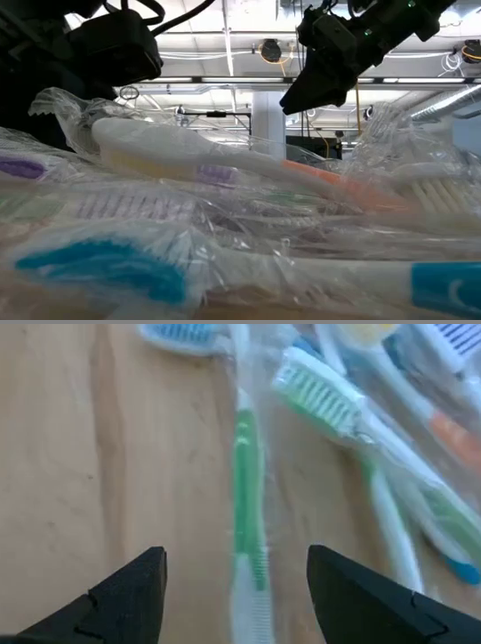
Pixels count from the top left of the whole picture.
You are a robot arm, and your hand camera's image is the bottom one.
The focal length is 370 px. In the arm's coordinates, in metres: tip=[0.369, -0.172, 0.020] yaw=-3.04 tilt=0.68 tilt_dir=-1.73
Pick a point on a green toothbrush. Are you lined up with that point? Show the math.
Green toothbrush: at (245, 513)
Going straight down, the gripper lands at: (215, 567)
Error right in the image ~ 0.009 m
Error up in the image ~ 0.018 m
Image right, in the arm's axes = (cos(yaw), sin(yaw)) = (cos(-3.04), sin(-3.04)) = (-0.995, -0.101)
Image up, in the arm's axes = (-sin(yaw), cos(yaw)) = (0.101, -0.995)
Move = error right * image right + error up * image up = 0.009 * (-0.995, -0.101) + 0.018 * (0.101, -0.995) = (-0.007, -0.019) m
Target = tip + move = (0.369, -0.172) + (-0.007, -0.019) = (0.362, -0.191) m
Length of the move = sqrt((-0.007)**2 + (-0.019)**2) = 0.02025 m
Lined up (within 0.02 m)? 0.02025 >= 0.02, so no
